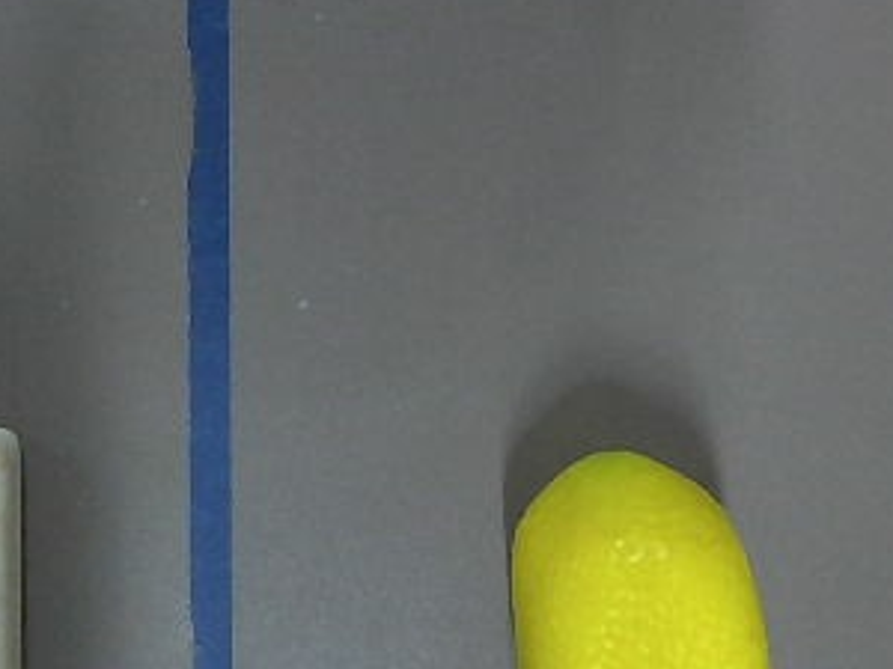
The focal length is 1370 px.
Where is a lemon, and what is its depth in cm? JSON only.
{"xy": [641, 652], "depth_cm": 28.1}
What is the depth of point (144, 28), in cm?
32.8
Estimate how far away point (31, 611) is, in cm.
32.8
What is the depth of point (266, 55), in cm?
32.7
